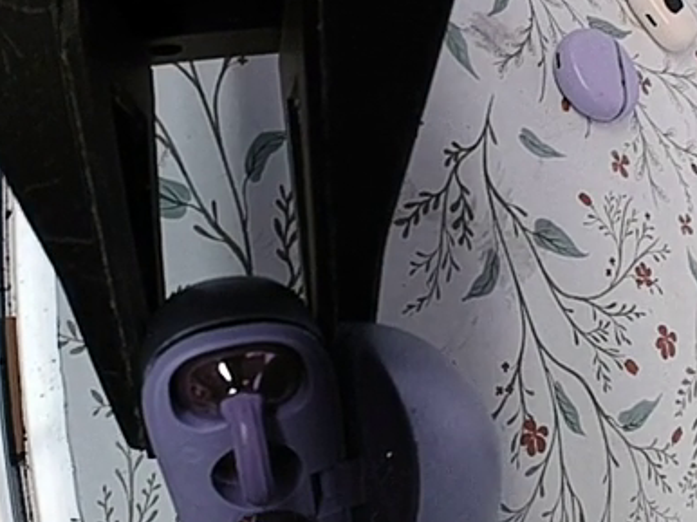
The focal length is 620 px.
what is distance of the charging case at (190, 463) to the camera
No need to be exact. around 8 cm
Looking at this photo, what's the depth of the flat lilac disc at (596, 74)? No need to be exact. around 28 cm
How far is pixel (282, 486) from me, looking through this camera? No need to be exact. around 8 cm
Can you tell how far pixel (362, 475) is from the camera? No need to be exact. around 9 cm
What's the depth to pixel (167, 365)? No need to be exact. around 7 cm
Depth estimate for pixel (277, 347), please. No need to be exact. around 8 cm
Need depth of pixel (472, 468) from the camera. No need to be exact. around 7 cm
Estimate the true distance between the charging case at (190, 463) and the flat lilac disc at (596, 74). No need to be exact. around 27 cm
